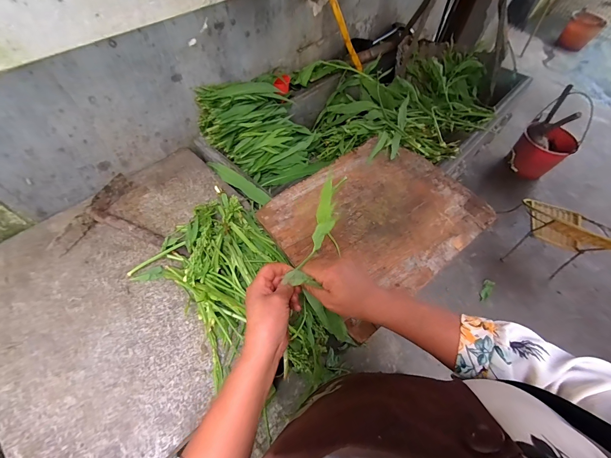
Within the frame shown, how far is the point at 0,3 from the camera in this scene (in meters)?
0.445

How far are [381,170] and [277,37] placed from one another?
51.3 centimetres

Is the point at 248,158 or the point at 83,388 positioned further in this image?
the point at 248,158

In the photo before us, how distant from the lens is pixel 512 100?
1004 millimetres

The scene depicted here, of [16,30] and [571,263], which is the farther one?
[571,263]

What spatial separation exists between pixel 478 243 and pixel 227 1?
1630mm

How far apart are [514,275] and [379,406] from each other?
167.5cm

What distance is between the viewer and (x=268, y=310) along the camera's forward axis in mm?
324

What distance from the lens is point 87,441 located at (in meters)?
0.466

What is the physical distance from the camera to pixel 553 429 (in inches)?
7.84

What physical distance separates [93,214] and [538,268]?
6.660 ft

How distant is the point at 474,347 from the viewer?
314 millimetres

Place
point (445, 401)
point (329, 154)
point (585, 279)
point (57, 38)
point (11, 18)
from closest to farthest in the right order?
point (445, 401) < point (11, 18) < point (57, 38) < point (329, 154) < point (585, 279)

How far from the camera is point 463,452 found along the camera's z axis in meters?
0.187

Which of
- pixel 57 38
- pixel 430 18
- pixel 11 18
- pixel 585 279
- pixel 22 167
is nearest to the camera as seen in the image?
pixel 11 18

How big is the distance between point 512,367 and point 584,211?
2.379 meters

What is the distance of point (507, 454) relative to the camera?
181mm

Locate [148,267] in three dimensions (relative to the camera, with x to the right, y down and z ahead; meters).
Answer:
(-0.353, 0.086, 0.643)

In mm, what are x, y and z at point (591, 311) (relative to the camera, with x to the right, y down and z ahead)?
(1471, 427, 1469)

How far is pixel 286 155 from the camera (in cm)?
85.2

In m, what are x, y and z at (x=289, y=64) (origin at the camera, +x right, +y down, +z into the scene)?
(-0.053, -0.550, 0.959)

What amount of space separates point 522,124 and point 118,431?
2.696m

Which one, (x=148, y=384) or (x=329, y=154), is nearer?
(x=148, y=384)
